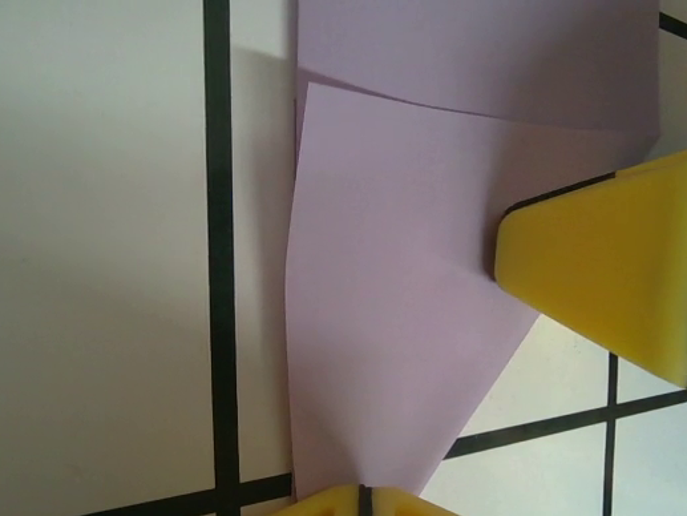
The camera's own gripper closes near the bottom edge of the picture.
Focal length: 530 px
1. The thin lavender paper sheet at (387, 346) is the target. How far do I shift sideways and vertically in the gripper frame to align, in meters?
0.004m right / 0.025m up
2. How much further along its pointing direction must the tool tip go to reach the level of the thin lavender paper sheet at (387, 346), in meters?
0.017m
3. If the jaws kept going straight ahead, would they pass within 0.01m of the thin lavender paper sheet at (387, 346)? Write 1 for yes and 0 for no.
0
